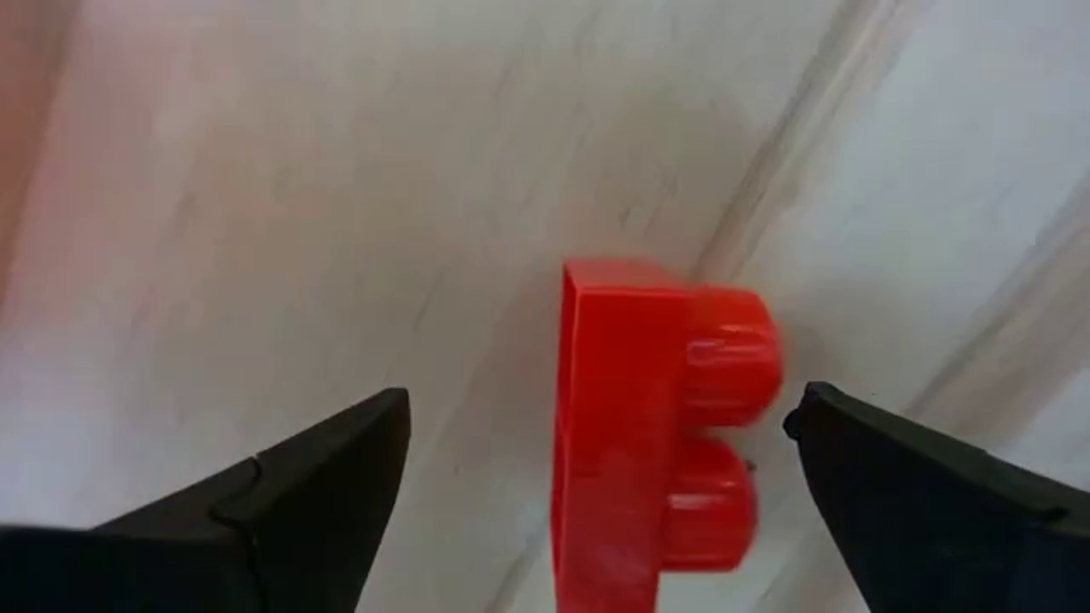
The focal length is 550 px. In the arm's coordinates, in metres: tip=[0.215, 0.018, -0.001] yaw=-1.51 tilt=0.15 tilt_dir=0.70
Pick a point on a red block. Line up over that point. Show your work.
Red block: pixel (668, 341)
Where the gripper would land: (600, 408)
Error right in the picture ≈ 0.010 m
Error up in the picture ≈ 0.018 m
Picture right, in the arm's axes = (cos(yaw), sin(yaw)) = (cos(-1.51), sin(-1.51)) = (0.061, -0.998)
Picture up, in the arm's axes = (-sin(yaw), cos(yaw)) = (0.998, 0.061)
Move = error right · picture right + error up · picture up = 0.010 · (0.061, -0.998) + 0.018 · (0.998, 0.061) = (0.019, -0.009) m
Goal = tip + move = (0.215, 0.018) + (0.019, -0.009) = (0.234, 0.009) m
Length of the move = √(0.019² + (-0.009)²) = 0.021 m
Lined up before moving (within 0.02 m)? 0.021 ≥ 0.02, so no
